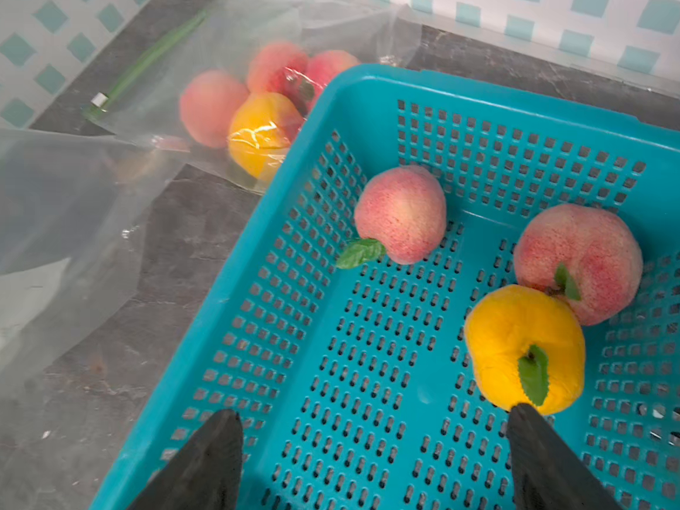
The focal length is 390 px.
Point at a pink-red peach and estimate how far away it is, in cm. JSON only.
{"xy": [401, 205], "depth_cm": 28.2}
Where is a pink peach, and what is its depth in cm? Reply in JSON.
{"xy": [280, 61], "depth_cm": 38.0}
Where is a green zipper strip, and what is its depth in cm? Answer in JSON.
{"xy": [167, 42], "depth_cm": 50.1}
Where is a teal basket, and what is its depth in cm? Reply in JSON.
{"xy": [378, 479], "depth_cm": 27.4}
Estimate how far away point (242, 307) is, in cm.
25.1
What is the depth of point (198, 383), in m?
0.229
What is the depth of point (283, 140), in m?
0.336
